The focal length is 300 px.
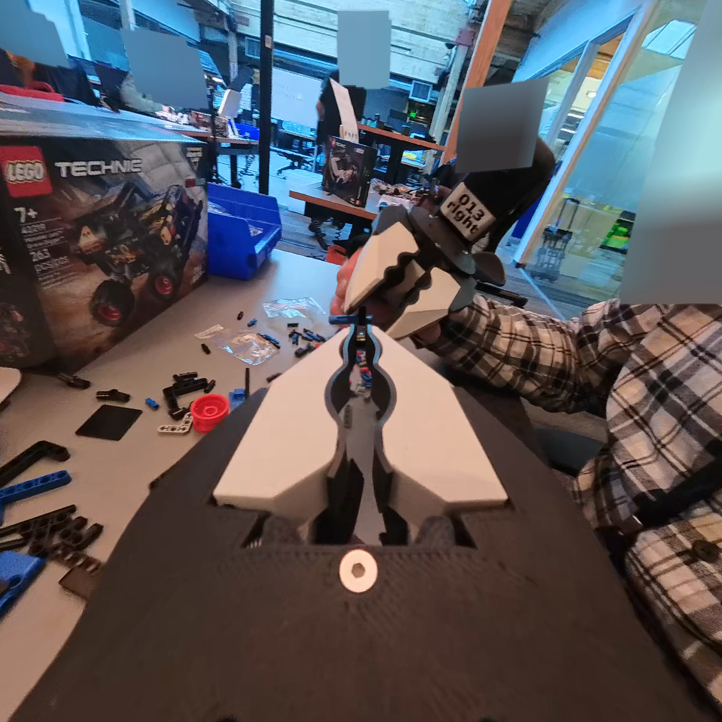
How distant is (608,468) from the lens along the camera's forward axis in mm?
275

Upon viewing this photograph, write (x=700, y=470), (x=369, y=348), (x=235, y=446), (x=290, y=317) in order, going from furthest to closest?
(x=290, y=317)
(x=700, y=470)
(x=369, y=348)
(x=235, y=446)

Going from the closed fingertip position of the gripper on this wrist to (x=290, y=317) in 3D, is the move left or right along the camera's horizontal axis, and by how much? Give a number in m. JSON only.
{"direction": "left", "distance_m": 0.106}

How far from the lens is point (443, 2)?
190.05 inches

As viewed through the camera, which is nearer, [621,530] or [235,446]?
[235,446]

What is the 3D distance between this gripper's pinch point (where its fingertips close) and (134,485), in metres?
0.21

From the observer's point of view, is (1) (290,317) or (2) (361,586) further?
(1) (290,317)

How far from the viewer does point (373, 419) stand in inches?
12.73

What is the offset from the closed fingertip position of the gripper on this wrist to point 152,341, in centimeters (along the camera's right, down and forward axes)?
(-24.0, -0.7, 19.7)

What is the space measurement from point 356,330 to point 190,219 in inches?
15.20

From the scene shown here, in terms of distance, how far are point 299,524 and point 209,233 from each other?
1.657 feet

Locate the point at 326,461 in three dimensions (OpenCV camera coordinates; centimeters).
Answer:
(-0.8, 2.4, 7.2)

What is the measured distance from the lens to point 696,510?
201 millimetres

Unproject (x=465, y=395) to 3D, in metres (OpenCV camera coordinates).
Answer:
(0.032, 0.010, 0.092)

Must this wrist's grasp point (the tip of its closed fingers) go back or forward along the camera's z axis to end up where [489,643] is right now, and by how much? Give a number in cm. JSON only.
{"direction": "back", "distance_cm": 11.0}

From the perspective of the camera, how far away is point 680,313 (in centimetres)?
25.7

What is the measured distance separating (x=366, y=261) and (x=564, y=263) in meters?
4.61

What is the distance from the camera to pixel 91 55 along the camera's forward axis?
458.2cm

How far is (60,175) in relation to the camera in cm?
22.5

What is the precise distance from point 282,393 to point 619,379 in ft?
1.11

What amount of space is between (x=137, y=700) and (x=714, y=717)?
30.3cm

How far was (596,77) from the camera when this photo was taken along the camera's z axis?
147.98 inches

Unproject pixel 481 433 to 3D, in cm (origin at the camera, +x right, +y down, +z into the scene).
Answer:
(3.1, 1.9, 7.9)

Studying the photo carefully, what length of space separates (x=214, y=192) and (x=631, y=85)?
4533mm

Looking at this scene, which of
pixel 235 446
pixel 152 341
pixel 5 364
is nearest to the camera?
pixel 235 446

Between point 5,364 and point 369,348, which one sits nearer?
point 369,348

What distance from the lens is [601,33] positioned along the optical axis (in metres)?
3.33
